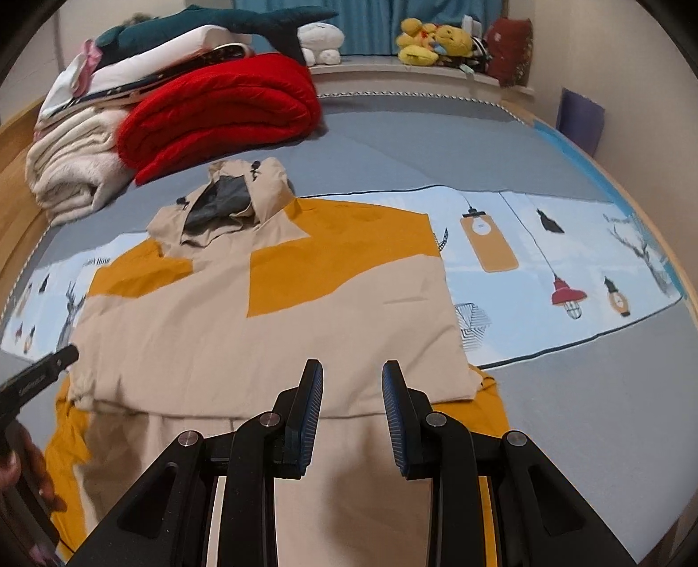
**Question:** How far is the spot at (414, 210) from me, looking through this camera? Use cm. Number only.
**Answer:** 41.8

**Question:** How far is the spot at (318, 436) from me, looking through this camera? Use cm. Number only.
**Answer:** 21.6

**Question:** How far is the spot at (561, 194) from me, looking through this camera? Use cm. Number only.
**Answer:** 45.7

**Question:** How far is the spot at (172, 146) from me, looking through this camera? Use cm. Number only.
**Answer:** 54.6

